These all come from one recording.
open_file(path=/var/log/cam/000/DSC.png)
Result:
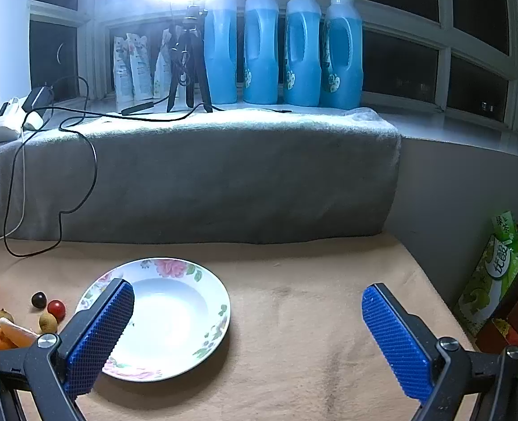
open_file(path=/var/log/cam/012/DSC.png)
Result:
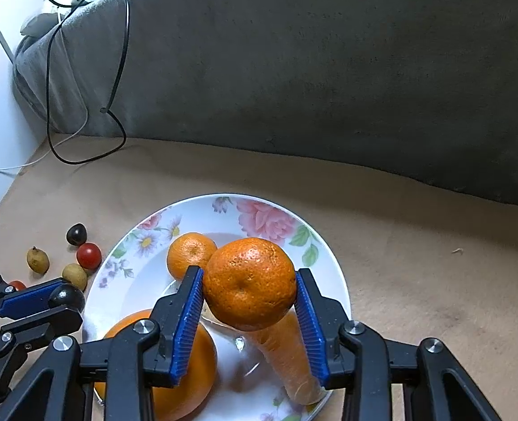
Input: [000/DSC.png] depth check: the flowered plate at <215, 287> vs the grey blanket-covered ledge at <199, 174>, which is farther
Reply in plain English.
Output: I think the grey blanket-covered ledge.
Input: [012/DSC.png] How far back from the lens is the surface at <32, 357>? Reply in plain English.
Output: It's about 6.6 inches away.
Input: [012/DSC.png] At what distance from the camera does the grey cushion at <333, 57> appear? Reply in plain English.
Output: Roughly 6.1 inches from the viewpoint.
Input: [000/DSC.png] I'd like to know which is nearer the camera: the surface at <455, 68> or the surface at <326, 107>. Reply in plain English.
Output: The surface at <326, 107> is closer.
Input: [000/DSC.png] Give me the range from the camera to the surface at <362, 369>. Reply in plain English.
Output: Depth: 9.0 inches.
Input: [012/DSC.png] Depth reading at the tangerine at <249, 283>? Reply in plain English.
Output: Somewhere near 4.0 inches.
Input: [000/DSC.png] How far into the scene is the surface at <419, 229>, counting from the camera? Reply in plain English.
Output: Maybe 17.6 inches.
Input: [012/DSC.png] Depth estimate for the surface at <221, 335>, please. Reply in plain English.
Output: Close to 6.4 inches.
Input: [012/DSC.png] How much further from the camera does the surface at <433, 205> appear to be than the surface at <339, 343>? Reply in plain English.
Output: Around 4.4 inches deeper.
